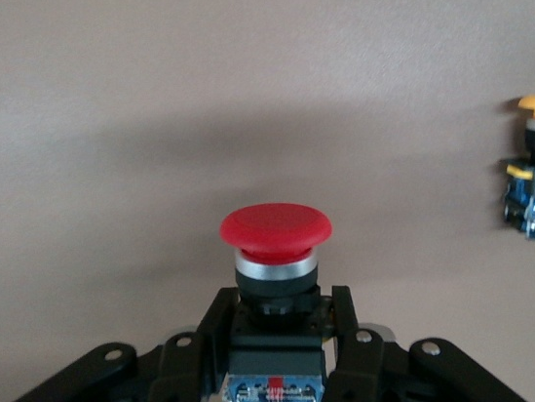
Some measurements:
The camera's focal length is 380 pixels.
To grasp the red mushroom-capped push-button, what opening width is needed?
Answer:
37 mm
